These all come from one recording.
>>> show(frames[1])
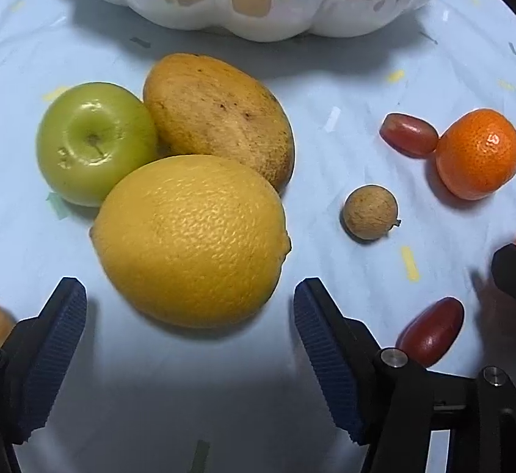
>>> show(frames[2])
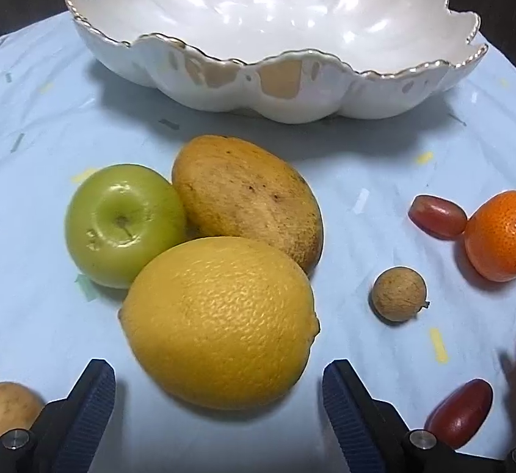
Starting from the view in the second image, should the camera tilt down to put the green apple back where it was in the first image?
yes
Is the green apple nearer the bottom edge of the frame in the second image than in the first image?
yes
